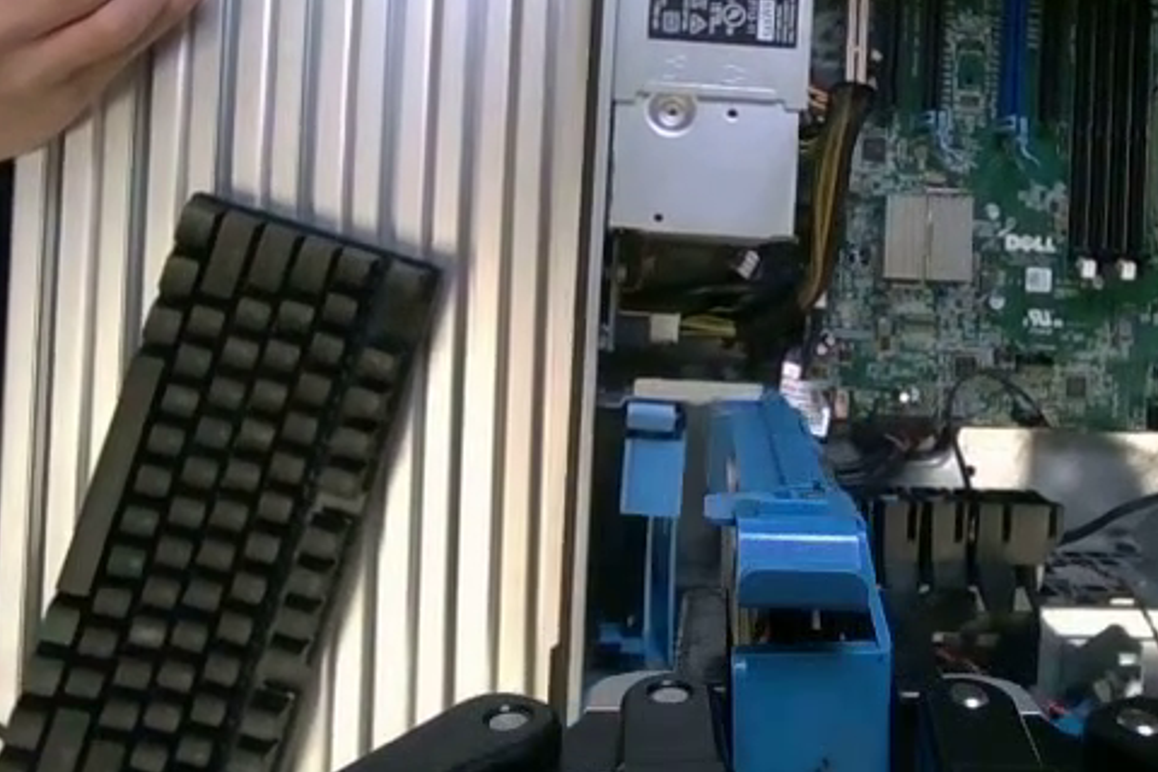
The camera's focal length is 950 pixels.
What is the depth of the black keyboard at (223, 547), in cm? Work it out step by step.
Actual span ≈ 12.1 cm
Endpoints: (86, 501), (337, 585)
Span in pixels = √((337 − 86)² + (585 − 501)²) = 265 px
Distance from the camera = focal length × actual span ÷ span in pixels = 950 × 12.1 ÷ 265 = 43.4 cm
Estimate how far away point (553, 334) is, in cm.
48.6
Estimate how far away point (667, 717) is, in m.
0.094
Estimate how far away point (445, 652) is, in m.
0.480
